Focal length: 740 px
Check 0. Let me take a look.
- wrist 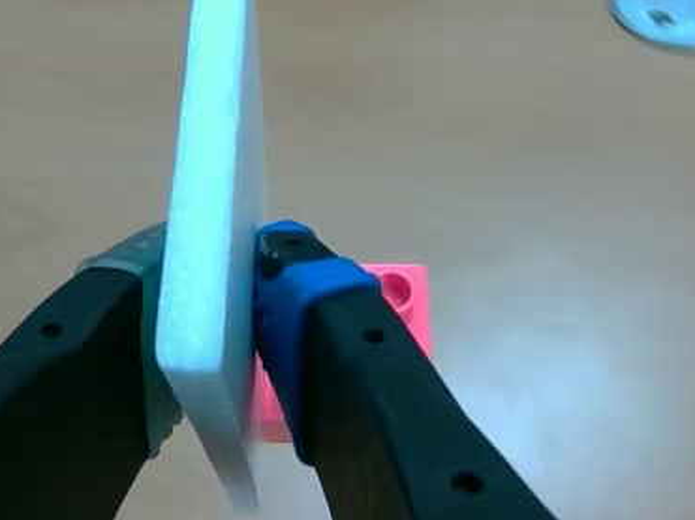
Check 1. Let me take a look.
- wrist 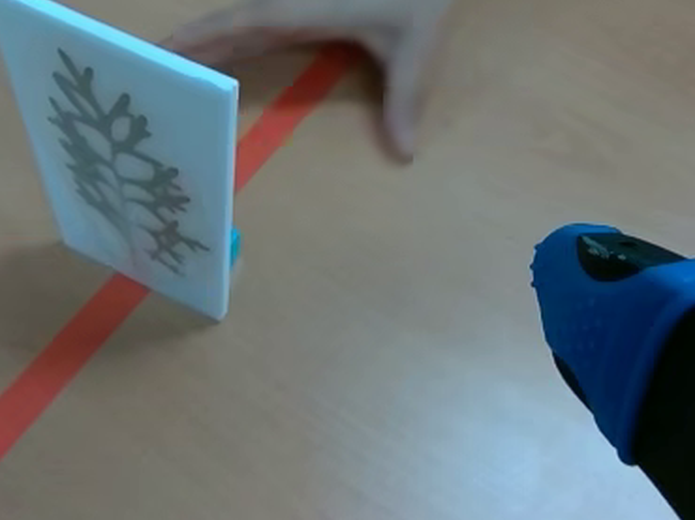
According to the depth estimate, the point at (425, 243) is 375 millimeters from the camera.
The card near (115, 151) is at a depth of 271 millimeters.
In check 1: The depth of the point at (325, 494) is 306 millimeters.
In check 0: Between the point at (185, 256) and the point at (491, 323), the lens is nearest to the point at (185, 256).
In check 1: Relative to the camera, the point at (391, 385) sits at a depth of 334 millimeters.
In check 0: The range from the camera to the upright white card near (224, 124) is 89 millimeters.
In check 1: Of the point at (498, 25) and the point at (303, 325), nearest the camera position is the point at (303, 325).
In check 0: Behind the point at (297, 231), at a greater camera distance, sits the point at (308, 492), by 150 millimeters.
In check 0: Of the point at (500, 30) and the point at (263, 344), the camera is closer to the point at (263, 344).
